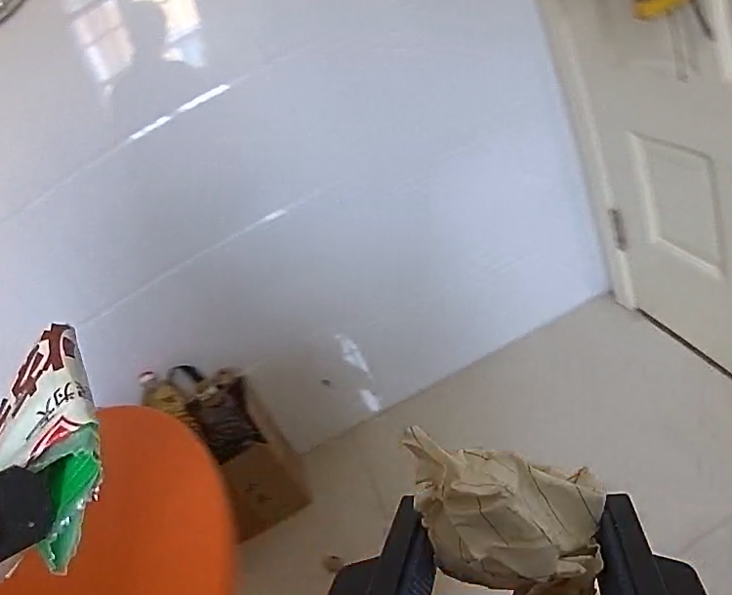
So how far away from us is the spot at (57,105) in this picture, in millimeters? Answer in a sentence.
The spot at (57,105) is at a depth of 1113 millimeters.
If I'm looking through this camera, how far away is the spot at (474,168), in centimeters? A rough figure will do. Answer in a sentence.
From the lens, the spot at (474,168) is about 137 centimeters away.
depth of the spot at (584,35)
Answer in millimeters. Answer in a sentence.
The distance from the camera to the spot at (584,35) is 1115 millimeters.
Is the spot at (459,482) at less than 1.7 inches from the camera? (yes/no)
No.
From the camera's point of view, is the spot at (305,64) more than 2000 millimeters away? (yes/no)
No.
